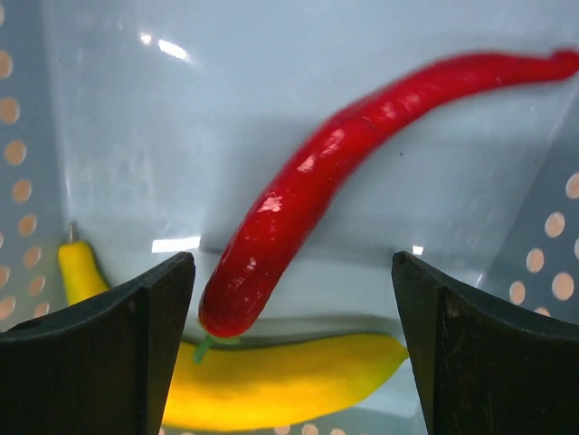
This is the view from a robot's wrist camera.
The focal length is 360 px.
Range to the point at x=299, y=224? Around 12.6cm
Out of the point at x=230, y=165 and the point at x=319, y=14, which one is the farther away? The point at x=230, y=165
From the viewpoint of this shot, is the point at x=315, y=352 under 20cm away? Reply YES or NO. YES
Give the depth of the point at x=556, y=304 relative to the camera. Around 11.7cm
